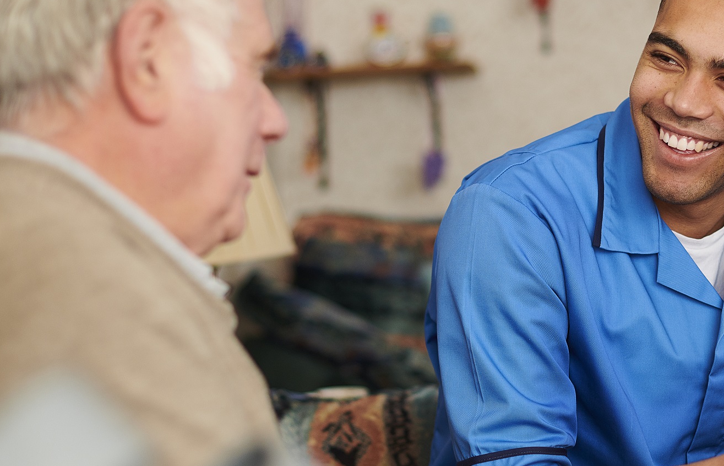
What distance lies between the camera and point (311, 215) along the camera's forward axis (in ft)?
11.1

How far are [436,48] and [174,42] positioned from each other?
274 cm

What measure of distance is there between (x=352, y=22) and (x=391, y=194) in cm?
68

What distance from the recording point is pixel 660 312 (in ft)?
3.93

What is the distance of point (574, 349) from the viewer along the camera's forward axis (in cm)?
118

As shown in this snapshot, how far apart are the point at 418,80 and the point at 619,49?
0.76m

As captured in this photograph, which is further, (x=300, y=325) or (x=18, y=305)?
(x=300, y=325)

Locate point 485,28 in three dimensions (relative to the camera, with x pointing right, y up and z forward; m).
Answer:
(0.47, 0.78, 3.52)

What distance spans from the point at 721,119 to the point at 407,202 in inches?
93.8

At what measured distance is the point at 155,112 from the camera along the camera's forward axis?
0.70 m

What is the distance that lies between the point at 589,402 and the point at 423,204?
2.46 meters

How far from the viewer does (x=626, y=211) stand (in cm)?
123

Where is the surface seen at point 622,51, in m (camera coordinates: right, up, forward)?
(0.97, 0.68, 3.42)

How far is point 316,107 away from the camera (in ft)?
11.9

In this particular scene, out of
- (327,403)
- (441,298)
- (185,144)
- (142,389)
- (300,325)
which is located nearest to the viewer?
(142,389)

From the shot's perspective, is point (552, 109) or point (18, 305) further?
point (552, 109)

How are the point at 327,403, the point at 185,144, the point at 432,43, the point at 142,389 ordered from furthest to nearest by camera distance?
the point at 432,43, the point at 327,403, the point at 185,144, the point at 142,389

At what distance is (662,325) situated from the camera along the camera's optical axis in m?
1.19

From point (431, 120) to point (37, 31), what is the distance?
116 inches

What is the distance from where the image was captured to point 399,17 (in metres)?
3.57

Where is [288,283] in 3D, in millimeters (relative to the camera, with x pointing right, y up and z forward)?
(-271, -188, 3493)

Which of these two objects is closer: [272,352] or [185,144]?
[185,144]

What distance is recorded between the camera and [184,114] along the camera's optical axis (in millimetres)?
716
